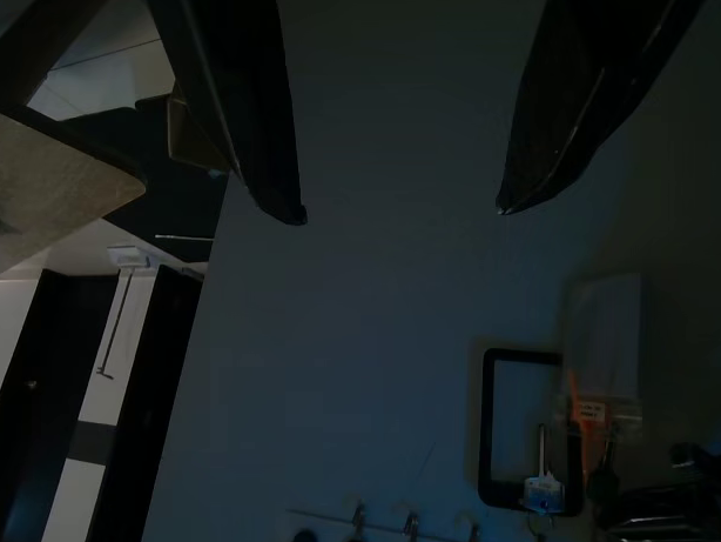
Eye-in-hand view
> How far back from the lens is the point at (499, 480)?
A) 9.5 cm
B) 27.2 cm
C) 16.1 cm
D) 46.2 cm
D
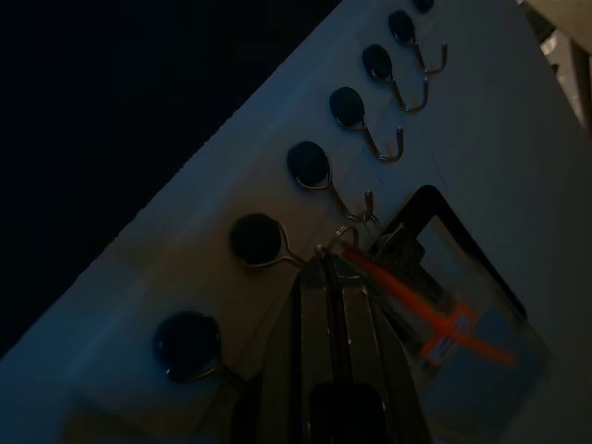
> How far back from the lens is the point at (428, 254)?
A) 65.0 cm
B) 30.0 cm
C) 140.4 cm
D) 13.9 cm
D
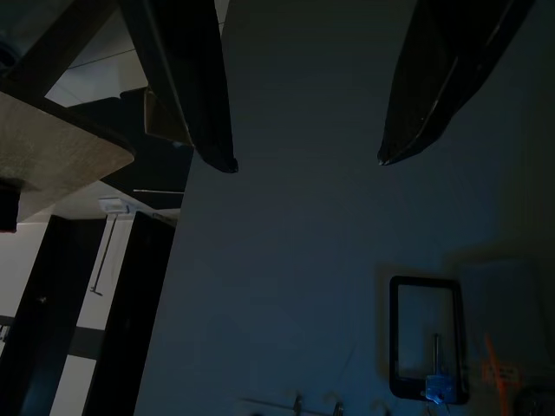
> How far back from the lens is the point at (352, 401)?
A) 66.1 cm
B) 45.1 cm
B
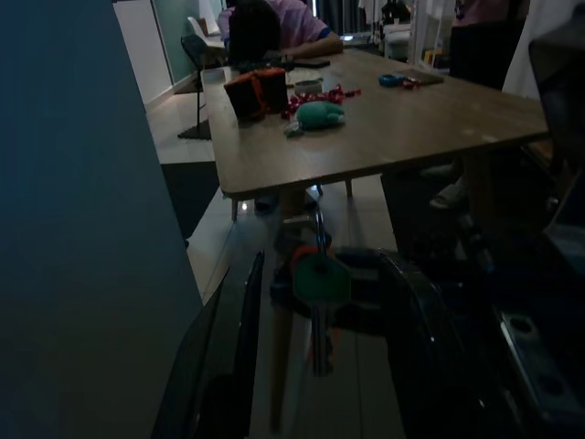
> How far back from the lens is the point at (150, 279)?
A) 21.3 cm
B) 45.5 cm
B
